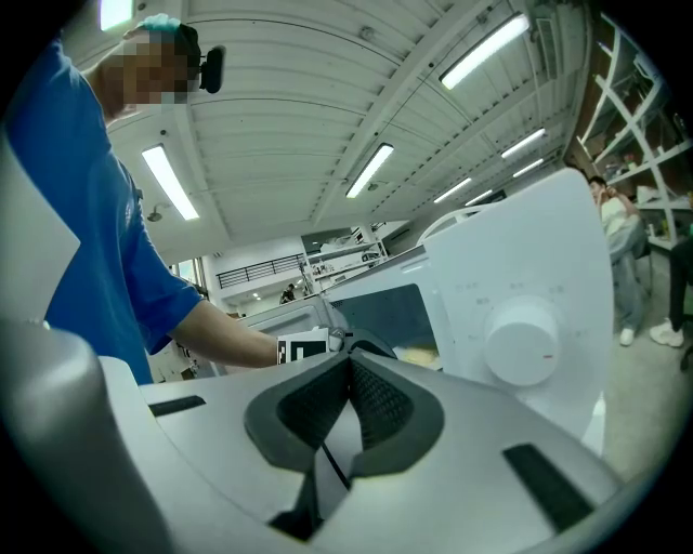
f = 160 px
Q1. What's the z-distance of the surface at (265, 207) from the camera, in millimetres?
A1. 2669 millimetres

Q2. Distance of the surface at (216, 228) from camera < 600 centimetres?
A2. Yes

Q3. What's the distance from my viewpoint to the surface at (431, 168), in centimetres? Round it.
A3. 279 centimetres

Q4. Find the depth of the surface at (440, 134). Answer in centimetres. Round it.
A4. 200 centimetres

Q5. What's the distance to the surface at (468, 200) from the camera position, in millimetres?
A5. 4189 millimetres

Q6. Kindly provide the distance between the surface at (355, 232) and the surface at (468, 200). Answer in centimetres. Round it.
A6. 379 centimetres

